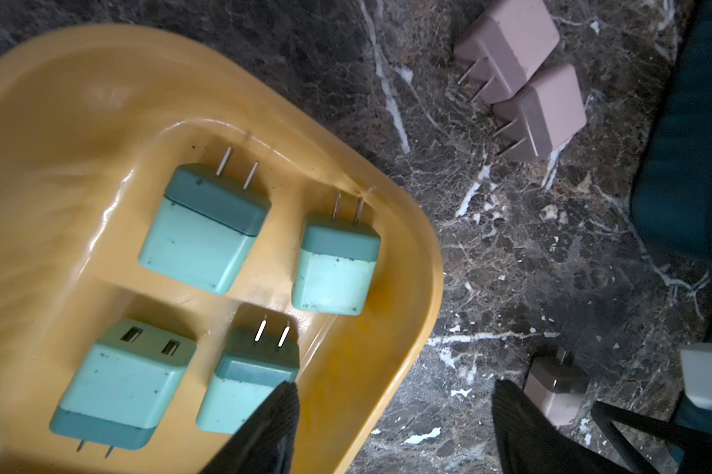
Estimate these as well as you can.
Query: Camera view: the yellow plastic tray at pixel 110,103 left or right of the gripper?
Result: left
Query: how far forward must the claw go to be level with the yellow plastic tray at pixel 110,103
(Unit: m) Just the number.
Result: 0.06
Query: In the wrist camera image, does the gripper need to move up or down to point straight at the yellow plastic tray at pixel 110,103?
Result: up
